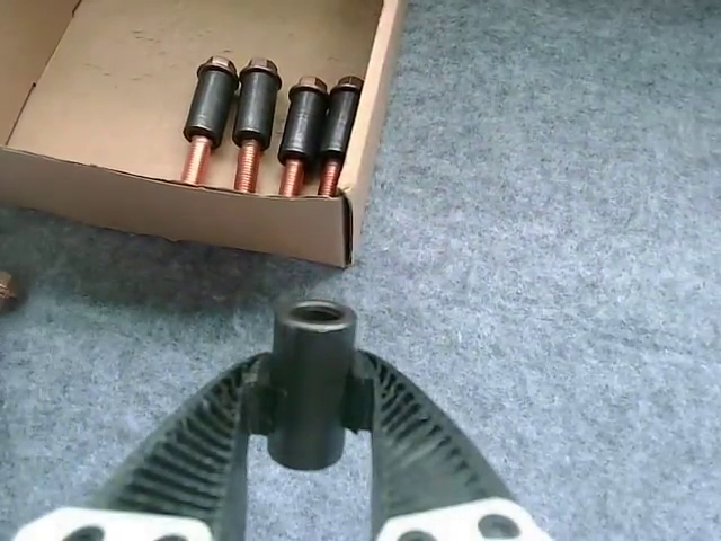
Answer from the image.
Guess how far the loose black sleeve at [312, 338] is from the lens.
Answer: 4.2 in
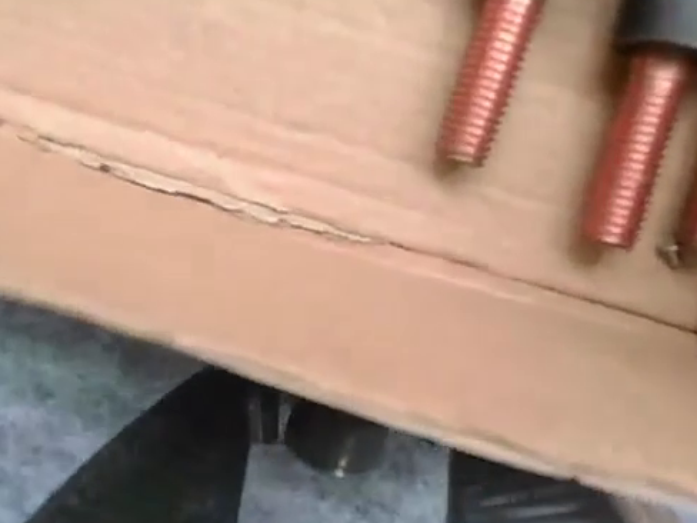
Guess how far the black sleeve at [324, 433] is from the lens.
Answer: 4.3 in
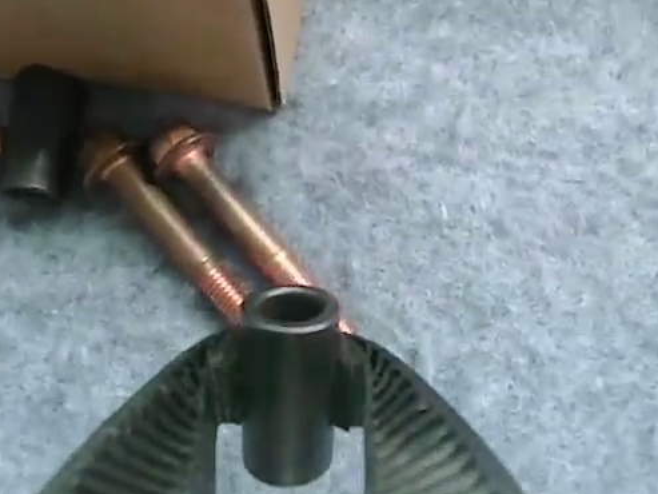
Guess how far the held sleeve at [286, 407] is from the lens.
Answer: 4.4 in
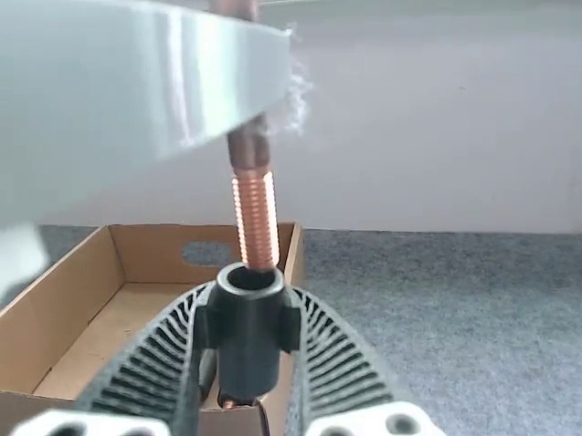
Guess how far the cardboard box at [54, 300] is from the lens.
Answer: 12.5 in
